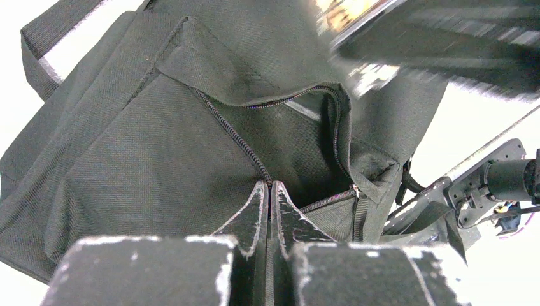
1. Find the bag and give the pixel.
column 146, row 146
2. How much is the distance from point column 156, row 144 to the zipper at column 232, row 131? (Unit: cm)
5.5
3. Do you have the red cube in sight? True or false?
False
4. Say the depth of point column 137, row 216. (Unit: cm)
18.5
